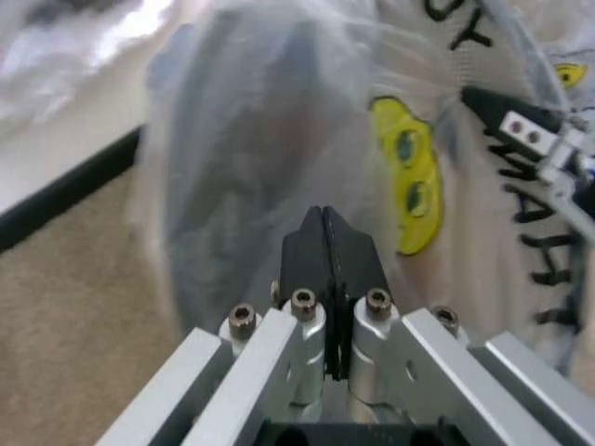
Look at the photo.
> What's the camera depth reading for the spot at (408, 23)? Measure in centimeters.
About 19.7 cm from the camera.
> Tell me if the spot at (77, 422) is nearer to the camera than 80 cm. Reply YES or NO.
YES
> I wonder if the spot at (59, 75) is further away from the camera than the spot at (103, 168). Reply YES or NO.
NO
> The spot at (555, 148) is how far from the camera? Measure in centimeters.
About 17.4 cm from the camera.
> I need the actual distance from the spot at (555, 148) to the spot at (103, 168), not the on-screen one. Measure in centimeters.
It comes to 54.9 cm.
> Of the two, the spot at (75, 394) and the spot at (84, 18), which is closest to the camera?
The nearer one is the spot at (84, 18).
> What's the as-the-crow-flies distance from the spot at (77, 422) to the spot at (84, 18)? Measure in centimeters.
Best guess: 36.7 cm.
